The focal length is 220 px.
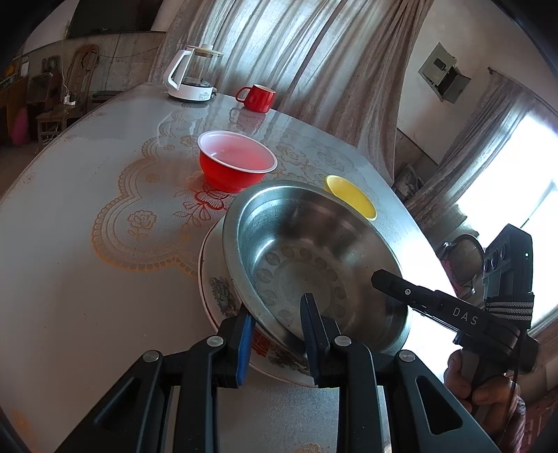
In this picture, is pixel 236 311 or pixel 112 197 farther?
pixel 112 197

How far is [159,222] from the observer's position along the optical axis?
0.20 meters

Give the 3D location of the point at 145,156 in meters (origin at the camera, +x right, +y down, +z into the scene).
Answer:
(-0.197, -0.131, 0.259)

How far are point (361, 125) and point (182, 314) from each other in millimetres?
1910

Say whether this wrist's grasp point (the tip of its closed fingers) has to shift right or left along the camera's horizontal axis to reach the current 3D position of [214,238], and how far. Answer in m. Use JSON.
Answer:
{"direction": "left", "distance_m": 0.051}

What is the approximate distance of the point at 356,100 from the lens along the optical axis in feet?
4.67

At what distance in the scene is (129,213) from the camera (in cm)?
19.2

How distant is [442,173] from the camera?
177.9 centimetres

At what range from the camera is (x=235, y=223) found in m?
0.13

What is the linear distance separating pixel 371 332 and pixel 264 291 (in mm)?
100

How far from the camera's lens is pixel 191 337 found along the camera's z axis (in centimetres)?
15.1

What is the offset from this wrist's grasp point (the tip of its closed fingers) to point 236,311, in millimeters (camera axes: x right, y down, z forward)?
(-29, 14, 17)

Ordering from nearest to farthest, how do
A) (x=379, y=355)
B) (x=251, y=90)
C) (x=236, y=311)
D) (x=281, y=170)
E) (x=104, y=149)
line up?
1. (x=379, y=355)
2. (x=236, y=311)
3. (x=104, y=149)
4. (x=281, y=170)
5. (x=251, y=90)

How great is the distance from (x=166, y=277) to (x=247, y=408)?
5.20 inches

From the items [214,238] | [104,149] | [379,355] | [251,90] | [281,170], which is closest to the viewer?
[379,355]

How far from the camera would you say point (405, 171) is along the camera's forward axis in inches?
89.74

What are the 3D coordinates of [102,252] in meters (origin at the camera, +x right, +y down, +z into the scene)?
(-0.165, 0.008, 0.153)

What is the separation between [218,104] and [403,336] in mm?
681

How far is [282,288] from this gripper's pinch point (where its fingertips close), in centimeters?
4.5

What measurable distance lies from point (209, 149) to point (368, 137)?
183.4 centimetres

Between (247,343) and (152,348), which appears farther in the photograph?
(152,348)

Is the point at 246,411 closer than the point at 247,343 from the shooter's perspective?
No

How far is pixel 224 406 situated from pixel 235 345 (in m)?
0.10

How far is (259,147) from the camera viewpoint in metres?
0.31

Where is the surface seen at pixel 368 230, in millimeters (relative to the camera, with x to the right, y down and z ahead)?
(97, -13, 213)

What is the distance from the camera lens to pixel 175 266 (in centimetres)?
18.4

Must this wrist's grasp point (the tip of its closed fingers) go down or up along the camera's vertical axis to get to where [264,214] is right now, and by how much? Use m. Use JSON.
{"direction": "up", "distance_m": 0.059}
